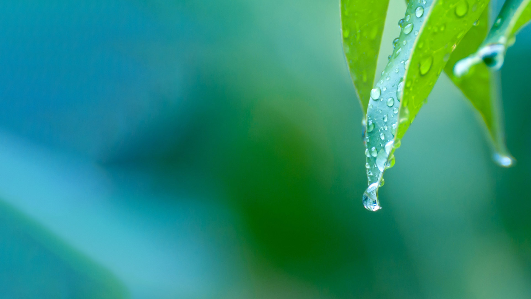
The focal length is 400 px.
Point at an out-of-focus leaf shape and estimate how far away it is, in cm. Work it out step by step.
Location: (481, 89)
Opposite edges: (466, 32), (504, 166)
Span in pixels = √((504 - 466)² + (166 - 32)²) = 139 px
Actual span ≈ 3.2 cm
Depth = focal length × actual span / span in pixels = 400 × 3.2 / 139 = 9.2 cm
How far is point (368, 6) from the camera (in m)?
0.102
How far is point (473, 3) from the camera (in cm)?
8.2
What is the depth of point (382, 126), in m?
0.086
